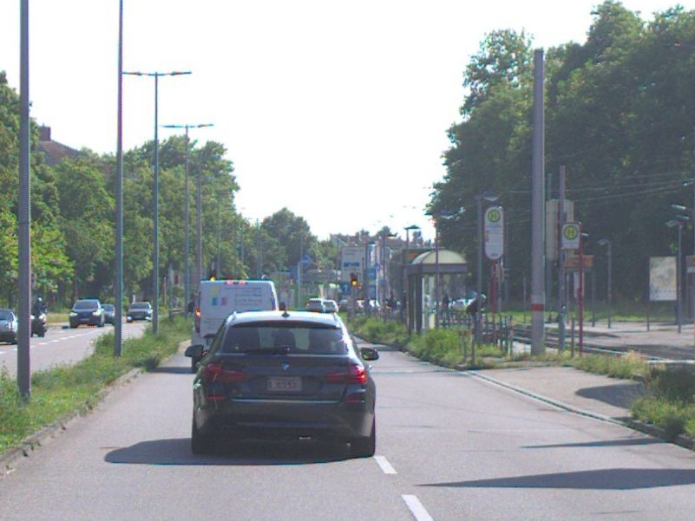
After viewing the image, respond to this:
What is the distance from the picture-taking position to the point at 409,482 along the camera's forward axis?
25.7 metres

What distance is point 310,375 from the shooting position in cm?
2866

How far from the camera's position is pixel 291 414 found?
2862cm

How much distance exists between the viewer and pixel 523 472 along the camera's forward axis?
27.2 metres

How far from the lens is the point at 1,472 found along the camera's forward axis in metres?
24.7

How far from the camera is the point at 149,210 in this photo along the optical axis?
67509 millimetres

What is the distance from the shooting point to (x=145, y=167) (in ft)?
221

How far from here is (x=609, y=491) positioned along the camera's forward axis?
24970 millimetres
